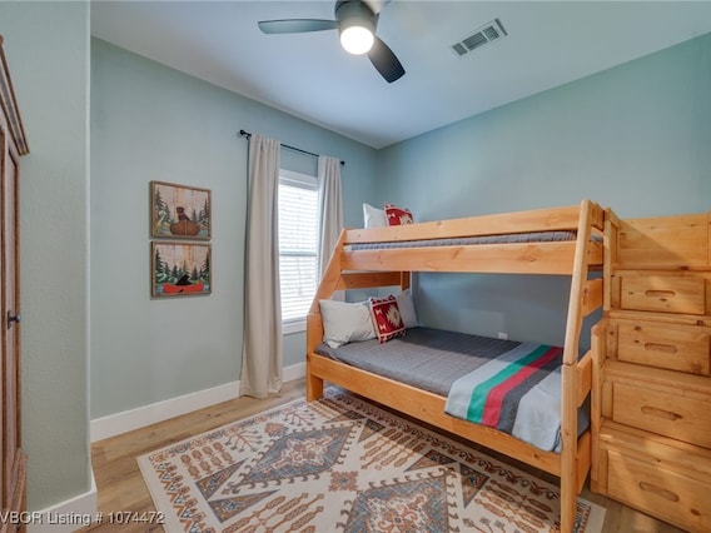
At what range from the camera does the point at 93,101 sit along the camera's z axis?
7.28 ft

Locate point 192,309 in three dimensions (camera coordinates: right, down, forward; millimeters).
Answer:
(-1326, 354, 2665)

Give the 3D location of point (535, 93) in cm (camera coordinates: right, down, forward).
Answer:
(159, -153, 271)

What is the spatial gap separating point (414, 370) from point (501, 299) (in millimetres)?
1375

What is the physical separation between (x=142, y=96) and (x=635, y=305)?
3586mm

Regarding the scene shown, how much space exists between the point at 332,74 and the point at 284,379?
2.81 meters

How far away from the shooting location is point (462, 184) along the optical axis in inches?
128

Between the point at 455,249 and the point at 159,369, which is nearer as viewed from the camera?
the point at 455,249

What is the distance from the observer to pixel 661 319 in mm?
1626

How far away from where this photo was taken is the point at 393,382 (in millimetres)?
2075

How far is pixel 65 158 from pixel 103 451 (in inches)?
71.2

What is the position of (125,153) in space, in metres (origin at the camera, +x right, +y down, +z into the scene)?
(-1.63, -0.81, 2.35)

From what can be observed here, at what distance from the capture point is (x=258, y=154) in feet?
9.59

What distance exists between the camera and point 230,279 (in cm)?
287

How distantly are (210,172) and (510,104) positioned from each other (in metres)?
2.76

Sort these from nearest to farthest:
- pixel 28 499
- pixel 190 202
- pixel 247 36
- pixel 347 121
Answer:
pixel 28 499, pixel 247 36, pixel 190 202, pixel 347 121

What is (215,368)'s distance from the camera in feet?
9.15

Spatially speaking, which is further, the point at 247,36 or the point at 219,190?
the point at 219,190

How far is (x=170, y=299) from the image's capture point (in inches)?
101

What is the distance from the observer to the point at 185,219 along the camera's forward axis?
2590 mm

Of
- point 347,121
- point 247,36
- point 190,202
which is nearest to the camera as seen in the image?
point 247,36

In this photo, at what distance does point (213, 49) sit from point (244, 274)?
174 centimetres

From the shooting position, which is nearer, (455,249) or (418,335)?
(455,249)
